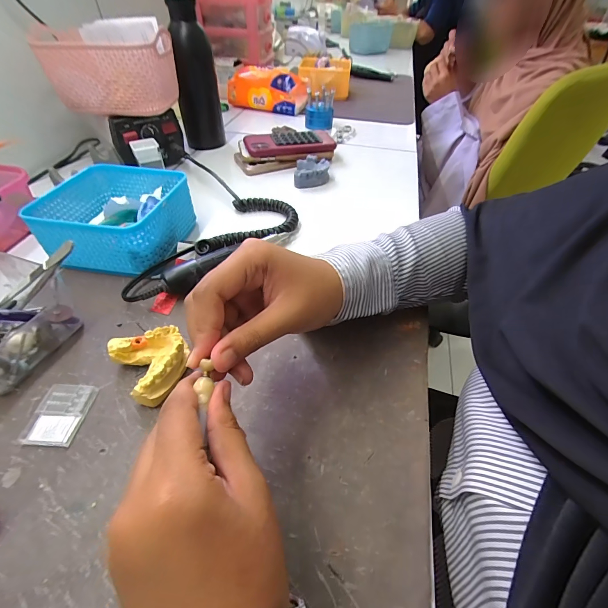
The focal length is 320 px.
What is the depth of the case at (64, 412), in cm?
23.9
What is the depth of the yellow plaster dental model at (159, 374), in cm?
26.1
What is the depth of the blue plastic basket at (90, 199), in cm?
37.5
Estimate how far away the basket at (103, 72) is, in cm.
44.3
